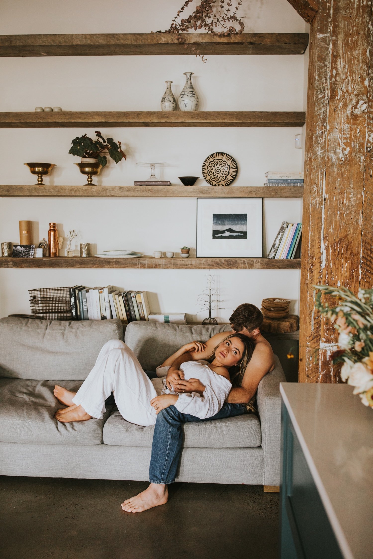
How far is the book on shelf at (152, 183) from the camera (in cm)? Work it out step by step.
Endpoints: (134, 183), (170, 183)
Physical size ≈ 27.3 cm
Size in the image = 170 − 134 = 36 px
Focal length ≈ 400 px
Distance from the camera = focal length × physical size ÷ size in the image = 400 × 27.3 ÷ 36 = 303.3 cm
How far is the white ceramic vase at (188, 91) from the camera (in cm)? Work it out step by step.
Endpoints: (188, 71), (188, 111)
Physical size ≈ 28.8 cm
Size in the image = 111 − 71 = 40 px
Distance from the camera = focal length × physical size ÷ size in the image = 400 × 28.8 ÷ 40 = 288.0 cm
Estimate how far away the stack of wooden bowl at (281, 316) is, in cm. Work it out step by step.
Endpoints: (263, 318), (298, 318)
Physical size ≈ 26.1 cm
Size in the image = 298 − 263 = 35 px
Distance from the camera = focal length × physical size ÷ size in the image = 400 × 26.1 ÷ 35 = 298.3 cm
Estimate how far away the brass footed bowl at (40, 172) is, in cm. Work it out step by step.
Endpoints: (24, 164), (56, 164)
Physical size ≈ 24.5 cm
Size in the image = 56 − 24 = 32 px
Distance from the camera = focal length × physical size ÷ size in the image = 400 × 24.5 ÷ 32 = 306.2 cm
